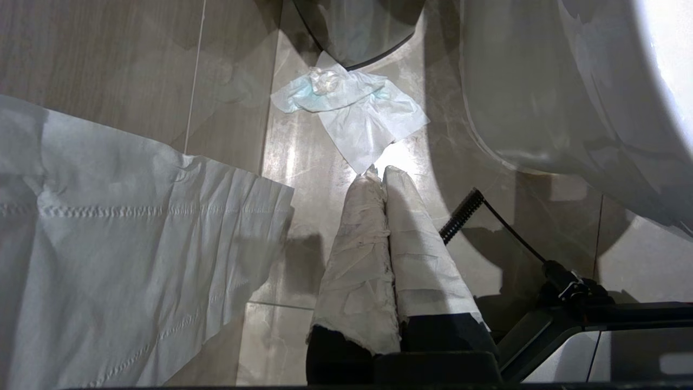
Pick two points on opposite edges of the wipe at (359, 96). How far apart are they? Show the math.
True span ≈ 13.6 cm
Opposite edges: (329, 134), (377, 75)
Apparent span = sqrt((377 - 329)^2 + (134 - 75)^2) = 76 px
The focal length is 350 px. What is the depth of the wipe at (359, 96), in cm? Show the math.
Depth = focal length * true span / apparent span = 350 * 13.6 / 76 = 62.6 cm
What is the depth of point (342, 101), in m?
0.626
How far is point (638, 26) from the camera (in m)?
0.213
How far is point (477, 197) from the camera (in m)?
0.628
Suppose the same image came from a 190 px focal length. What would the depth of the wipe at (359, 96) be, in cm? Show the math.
Depth = focal length * true span / apparent span = 190 * 13.6 / 76 = 34.0 cm
